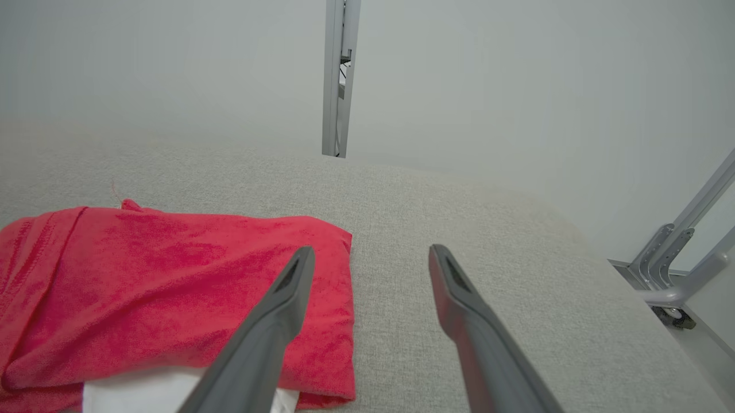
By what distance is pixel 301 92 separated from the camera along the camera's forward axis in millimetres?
693

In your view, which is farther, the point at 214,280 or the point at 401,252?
the point at 401,252

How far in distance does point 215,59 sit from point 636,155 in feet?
3.52

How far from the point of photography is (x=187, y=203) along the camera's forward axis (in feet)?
0.94

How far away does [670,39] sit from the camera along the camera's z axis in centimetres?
56.2

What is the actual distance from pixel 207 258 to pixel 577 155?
0.87 m

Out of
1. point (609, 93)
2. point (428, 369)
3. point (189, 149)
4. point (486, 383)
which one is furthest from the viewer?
point (609, 93)

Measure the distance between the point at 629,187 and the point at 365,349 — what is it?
3.041 feet

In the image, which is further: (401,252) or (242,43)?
(242,43)

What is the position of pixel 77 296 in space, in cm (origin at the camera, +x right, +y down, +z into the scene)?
(-15.9, 3.7, 15.0)

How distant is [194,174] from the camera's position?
337 mm

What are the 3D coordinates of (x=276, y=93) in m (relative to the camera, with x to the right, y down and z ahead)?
(-0.223, -0.335, 0.698)

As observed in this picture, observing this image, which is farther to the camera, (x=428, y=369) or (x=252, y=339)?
(x=428, y=369)

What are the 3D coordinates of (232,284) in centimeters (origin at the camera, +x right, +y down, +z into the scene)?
(-8.0, 3.3, 17.0)

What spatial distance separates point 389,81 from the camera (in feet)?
2.21

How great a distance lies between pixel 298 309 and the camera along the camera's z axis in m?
0.09

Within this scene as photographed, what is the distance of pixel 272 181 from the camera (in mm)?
349

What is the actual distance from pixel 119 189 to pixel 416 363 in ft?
1.11

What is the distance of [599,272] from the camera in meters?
0.31

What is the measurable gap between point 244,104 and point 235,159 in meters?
0.41

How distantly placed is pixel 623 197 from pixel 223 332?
1.01 m

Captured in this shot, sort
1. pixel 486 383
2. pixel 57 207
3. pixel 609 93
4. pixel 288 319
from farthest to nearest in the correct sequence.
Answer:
pixel 609 93 > pixel 57 207 > pixel 288 319 > pixel 486 383

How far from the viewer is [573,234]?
14.89 inches
